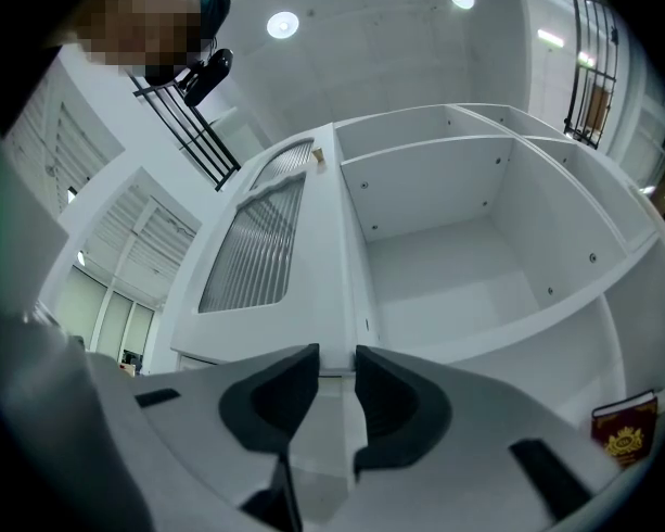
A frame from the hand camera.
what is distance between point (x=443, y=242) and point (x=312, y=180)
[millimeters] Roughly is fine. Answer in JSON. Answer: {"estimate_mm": 371}
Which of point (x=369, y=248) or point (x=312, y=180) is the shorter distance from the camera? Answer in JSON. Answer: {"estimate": "point (x=312, y=180)"}
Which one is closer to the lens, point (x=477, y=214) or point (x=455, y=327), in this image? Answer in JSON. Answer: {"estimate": "point (x=455, y=327)"}
